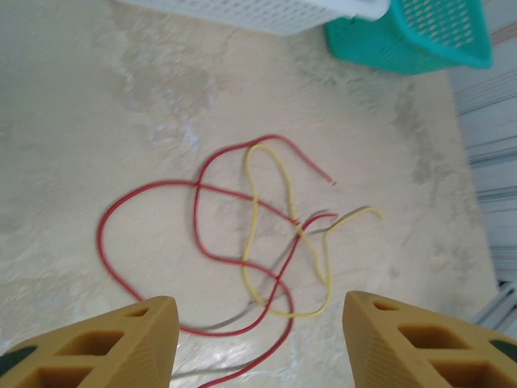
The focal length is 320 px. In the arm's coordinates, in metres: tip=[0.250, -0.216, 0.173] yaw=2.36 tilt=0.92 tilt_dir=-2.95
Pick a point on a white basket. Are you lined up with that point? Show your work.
White basket: pixel (273, 16)
Spot straight below the gripper: (122, 287)
Offset right in the picture ~ 0.089 m
Offset up in the picture ~ 0.233 m
Picture right, in the arm's axes = (cos(yaw), sin(yaw)) = (cos(2.36), sin(2.36)) = (-0.710, 0.704)
Picture up, in the arm's axes = (-sin(yaw), cos(yaw)) = (-0.704, -0.710)
Move = offset right * picture right + offset up * picture up = 0.089 * (-0.710, 0.704) + 0.233 * (-0.704, -0.710) = (-0.227, -0.103) m
Target = tip + move = (0.250, -0.216) + (-0.227, -0.103) = (0.023, -0.319) m
Distance to move = sqrt((-0.227)**2 + (-0.103)**2) = 0.249 m
Lined up (within 0.02 m)? 0.249 >= 0.02, so no
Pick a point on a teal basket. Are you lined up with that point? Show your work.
Teal basket: pixel (397, 42)
Spot straight below the gripper: (122, 287)
Offset right in the picture ~ 0.224 m
Offset up in the picture ~ 0.247 m
Picture right, in the arm's axes = (cos(yaw), sin(yaw)) = (cos(2.36), sin(2.36)) = (-0.710, 0.704)
Picture up, in the arm's axes = (-sin(yaw), cos(yaw)) = (-0.704, -0.710)
Move = offset right * picture right + offset up * picture up = 0.224 * (-0.710, 0.704) + 0.247 * (-0.704, -0.710) = (-0.333, -0.018) m
Target = tip + move = (0.250, -0.216) + (-0.333, -0.018) = (-0.083, -0.234) m
Distance to move = sqrt((-0.333)**2 + (-0.018)**2) = 0.333 m
Lined up (within 0.02 m)? 0.333 >= 0.02, so no
